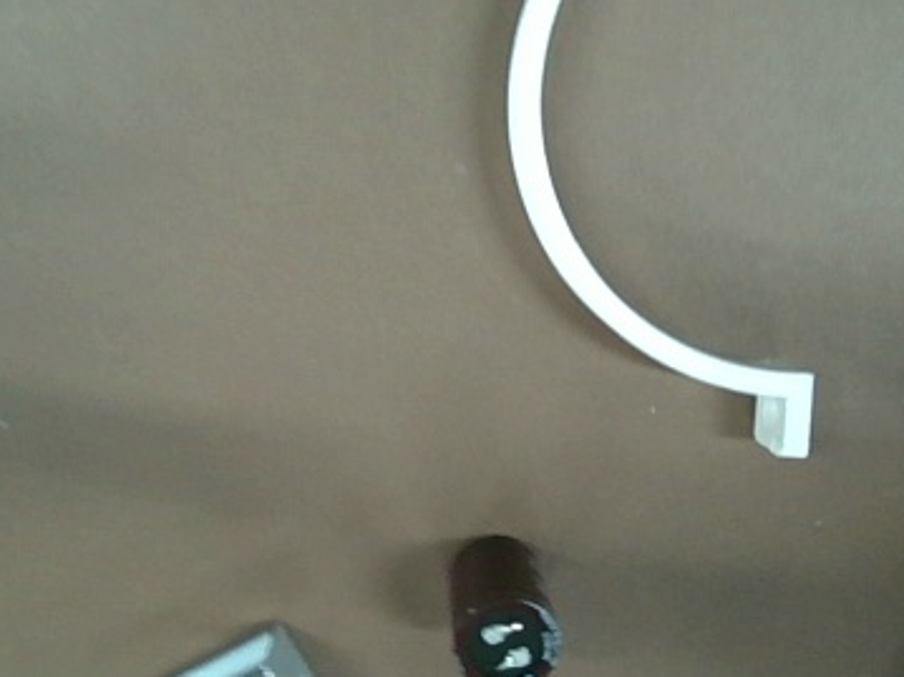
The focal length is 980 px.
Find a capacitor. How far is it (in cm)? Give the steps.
Pixel: (504, 627)
Opposite edges: (454, 618), (550, 611)
Size in the image = √((550 - 454)² + (618 - 611)²) = 96 px
True size ≈ 2.6 cm
Depth = focal length × true size / size in the image = 980 × 2.6 / 96 = 26.5 cm
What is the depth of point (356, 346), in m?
0.295
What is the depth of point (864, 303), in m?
0.292
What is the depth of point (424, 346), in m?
0.295
